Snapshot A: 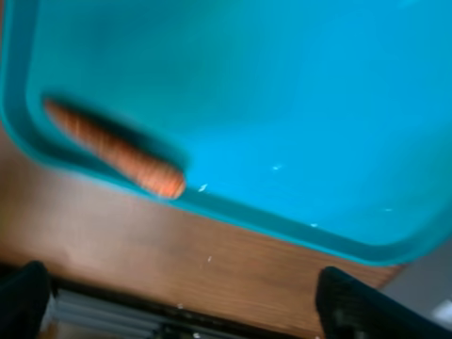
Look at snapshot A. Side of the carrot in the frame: left.
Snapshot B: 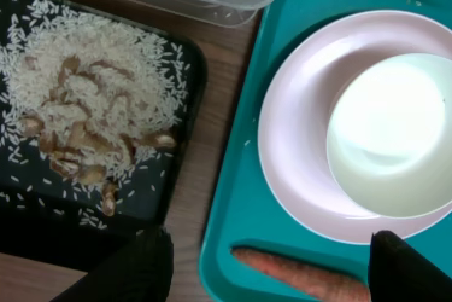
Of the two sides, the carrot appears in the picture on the right.
